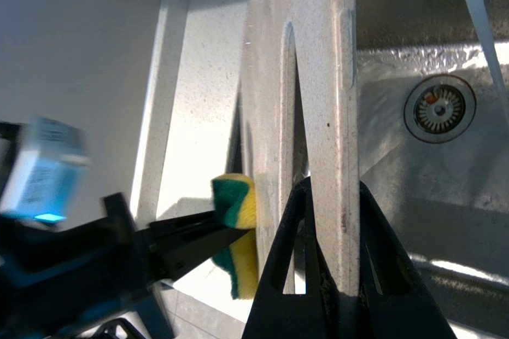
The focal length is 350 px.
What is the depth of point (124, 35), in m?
0.584
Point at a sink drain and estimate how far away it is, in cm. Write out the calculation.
Location: (440, 104)
Edges: (416, 86), (462, 132)
Span in the image = sqrt((462 - 416)^2 + (132 - 86)^2) = 65 px
True span ≈ 11.3 cm
Distance from the camera = focal length * true span / span in the image = 350 * 11.3 / 65 = 60.8 cm
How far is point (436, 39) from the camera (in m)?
0.581
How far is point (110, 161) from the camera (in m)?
0.600
